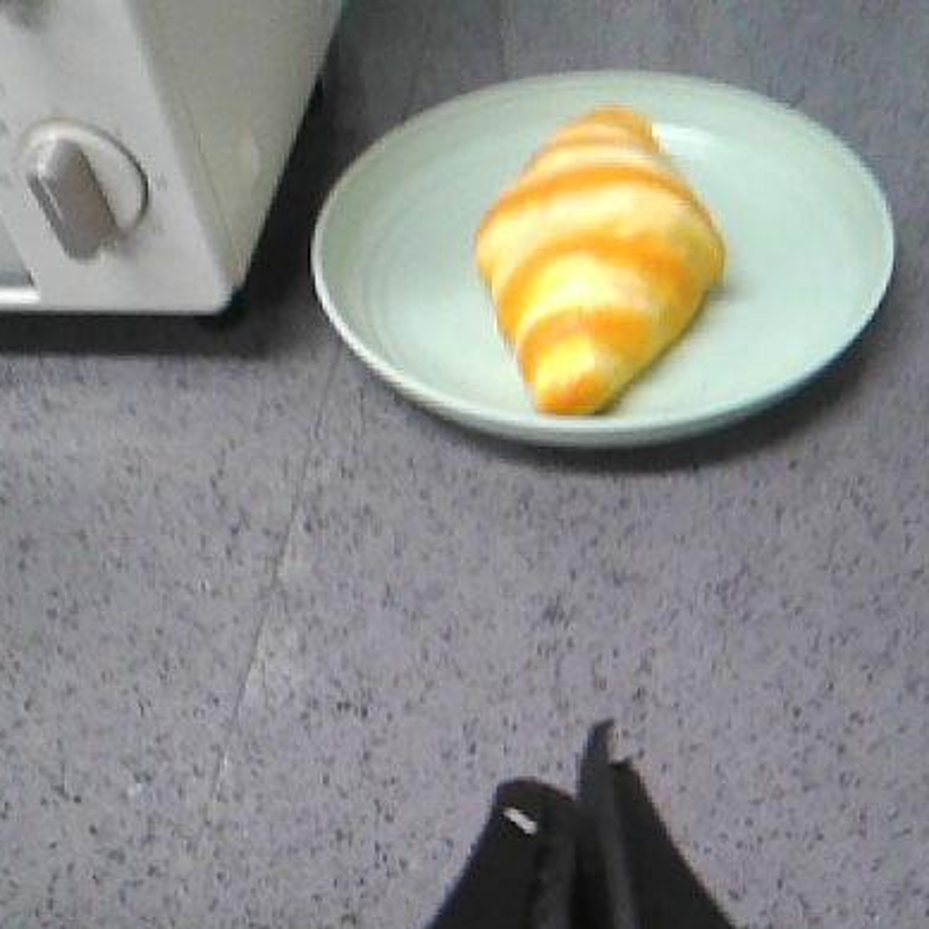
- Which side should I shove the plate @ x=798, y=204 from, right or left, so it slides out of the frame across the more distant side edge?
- Right
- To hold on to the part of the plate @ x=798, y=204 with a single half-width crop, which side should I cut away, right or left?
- Left
